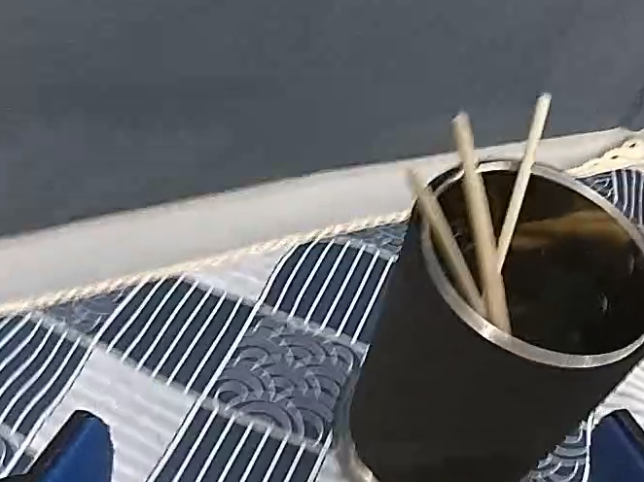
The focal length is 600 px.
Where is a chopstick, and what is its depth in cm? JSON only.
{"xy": [541, 110], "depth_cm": 23.5}
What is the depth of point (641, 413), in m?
0.351
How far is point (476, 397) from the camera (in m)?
0.207
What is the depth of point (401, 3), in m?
0.358
